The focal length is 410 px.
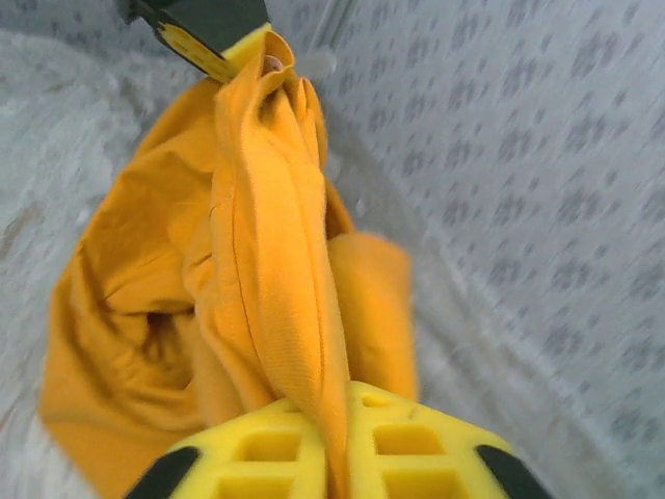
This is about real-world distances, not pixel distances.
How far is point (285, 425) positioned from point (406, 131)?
26.14 inches

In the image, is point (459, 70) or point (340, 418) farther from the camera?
point (459, 70)

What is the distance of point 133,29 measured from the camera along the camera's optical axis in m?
0.612

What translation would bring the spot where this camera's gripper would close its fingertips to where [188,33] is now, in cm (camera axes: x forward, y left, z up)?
(11.9, 7.8, 15.0)

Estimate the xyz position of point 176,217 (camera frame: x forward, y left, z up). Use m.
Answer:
(0.291, 0.114, 0.023)

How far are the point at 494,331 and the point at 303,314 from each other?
19.98 inches

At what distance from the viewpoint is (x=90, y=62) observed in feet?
1.750

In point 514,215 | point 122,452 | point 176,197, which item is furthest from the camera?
point 514,215

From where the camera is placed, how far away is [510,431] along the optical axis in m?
0.427

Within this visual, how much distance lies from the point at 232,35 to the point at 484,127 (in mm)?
449

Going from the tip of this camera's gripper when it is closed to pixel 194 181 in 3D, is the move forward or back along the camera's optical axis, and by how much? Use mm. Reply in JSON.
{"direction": "forward", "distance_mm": 187}

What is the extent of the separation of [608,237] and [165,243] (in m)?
0.477

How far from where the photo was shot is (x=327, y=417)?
69mm

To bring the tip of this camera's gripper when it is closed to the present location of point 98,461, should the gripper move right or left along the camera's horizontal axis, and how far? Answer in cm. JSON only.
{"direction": "left", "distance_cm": 14.7}

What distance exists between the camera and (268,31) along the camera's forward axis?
22.0 centimetres

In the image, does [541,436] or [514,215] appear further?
[514,215]

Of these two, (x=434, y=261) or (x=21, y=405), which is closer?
(x=21, y=405)

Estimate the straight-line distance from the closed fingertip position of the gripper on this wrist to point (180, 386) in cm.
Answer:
21.8

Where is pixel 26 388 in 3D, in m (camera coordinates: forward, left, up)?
(0.269, 0.206, -0.093)

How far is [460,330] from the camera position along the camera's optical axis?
1.645ft

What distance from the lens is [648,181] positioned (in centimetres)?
43.5

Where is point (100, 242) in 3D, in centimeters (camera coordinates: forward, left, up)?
(27.6, 16.0, 0.5)

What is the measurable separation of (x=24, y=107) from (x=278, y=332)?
0.506 meters

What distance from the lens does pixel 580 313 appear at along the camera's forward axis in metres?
0.502

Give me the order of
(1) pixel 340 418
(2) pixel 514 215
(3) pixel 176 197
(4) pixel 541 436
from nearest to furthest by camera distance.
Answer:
(1) pixel 340 418
(3) pixel 176 197
(4) pixel 541 436
(2) pixel 514 215

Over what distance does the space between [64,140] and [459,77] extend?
1.700 feet

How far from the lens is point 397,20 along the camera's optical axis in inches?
26.34
